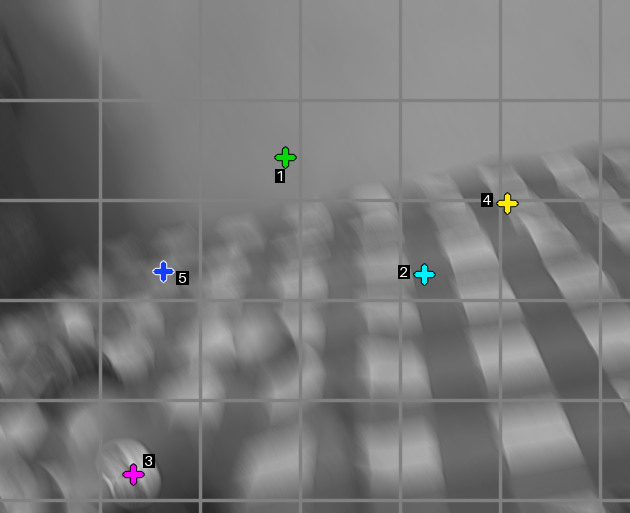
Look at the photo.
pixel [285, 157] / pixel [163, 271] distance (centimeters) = 14.4
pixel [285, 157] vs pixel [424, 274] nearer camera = pixel [424, 274]
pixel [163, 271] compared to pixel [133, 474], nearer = pixel [133, 474]
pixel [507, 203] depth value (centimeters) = 50.0
